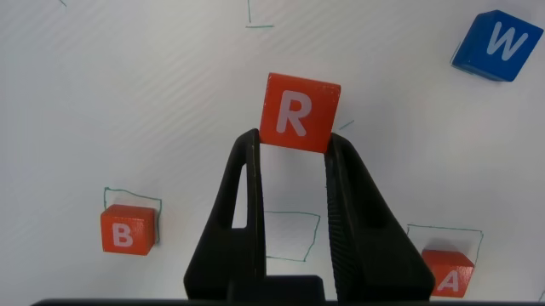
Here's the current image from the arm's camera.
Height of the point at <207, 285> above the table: 11.8 centimeters
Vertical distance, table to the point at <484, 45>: 1.5 centimeters
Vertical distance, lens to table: 17.2 centimeters
